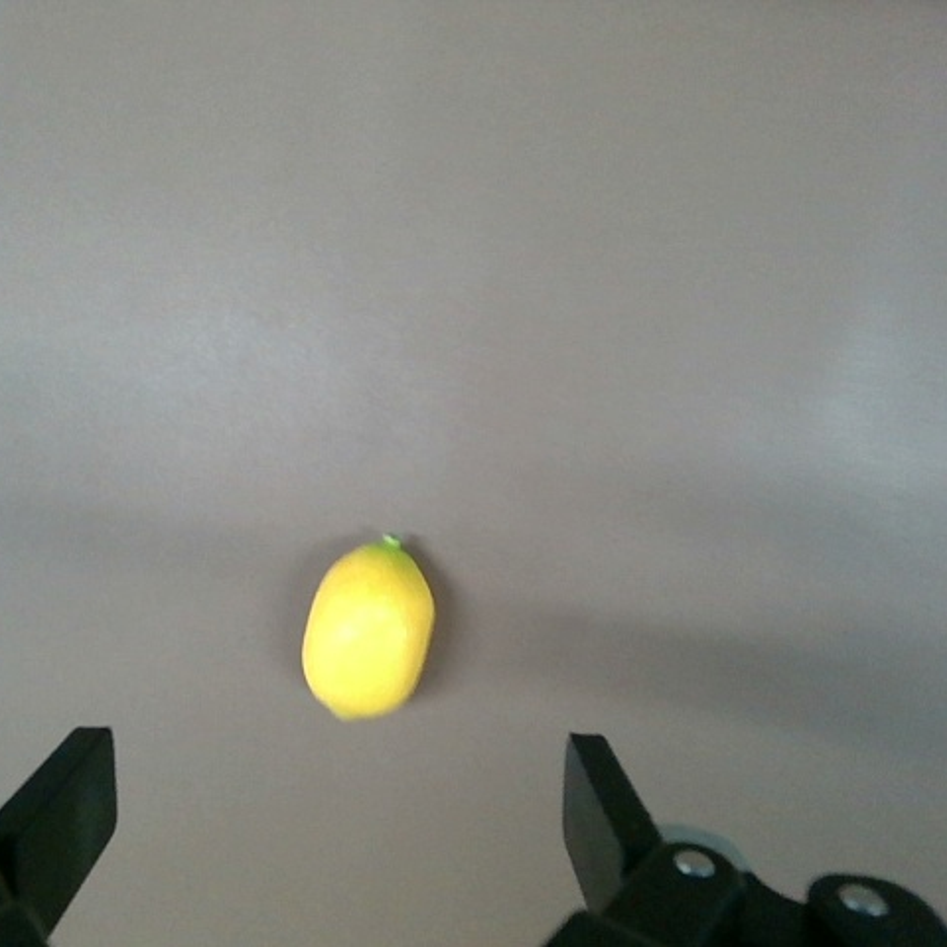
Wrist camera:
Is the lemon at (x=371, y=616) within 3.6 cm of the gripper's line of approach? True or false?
true
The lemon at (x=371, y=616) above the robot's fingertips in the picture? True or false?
true
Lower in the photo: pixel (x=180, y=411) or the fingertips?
the fingertips
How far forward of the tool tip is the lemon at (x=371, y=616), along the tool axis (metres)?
0.187 m
